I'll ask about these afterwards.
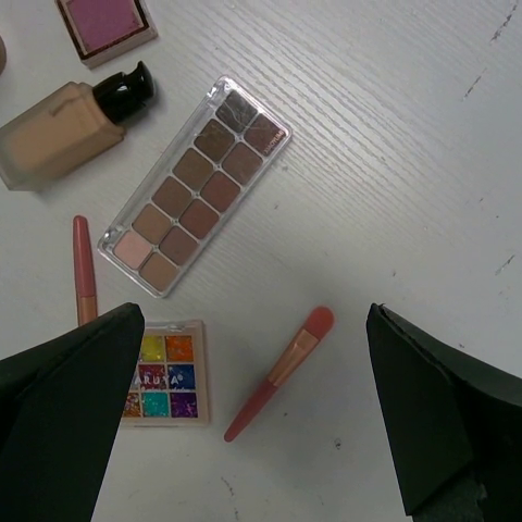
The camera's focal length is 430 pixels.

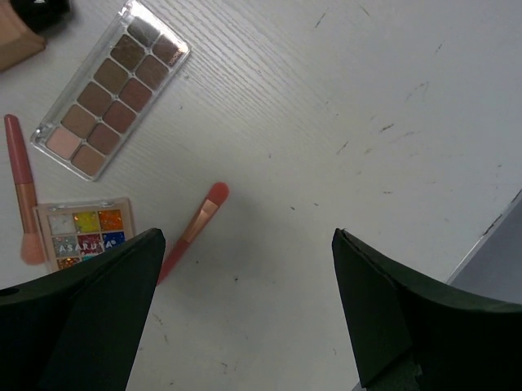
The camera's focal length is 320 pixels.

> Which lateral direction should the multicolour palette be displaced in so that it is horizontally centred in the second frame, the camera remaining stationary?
Right
